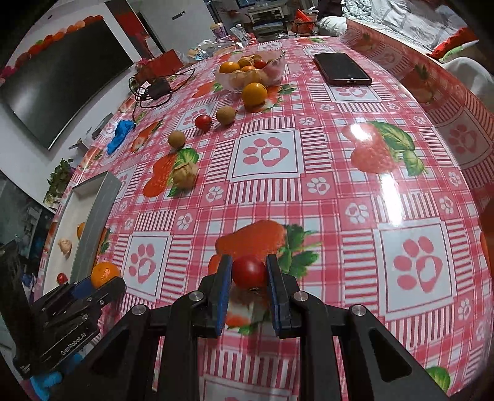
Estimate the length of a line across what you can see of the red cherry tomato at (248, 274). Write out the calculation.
Actual size ≈ 2.1 cm
Edge pixels: (247, 256), (250, 290)
Size in the image = √((250 - 247)² + (290 - 256)²) = 34 px
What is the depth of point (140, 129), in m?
0.36
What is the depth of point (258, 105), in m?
0.24
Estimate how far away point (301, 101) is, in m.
0.22
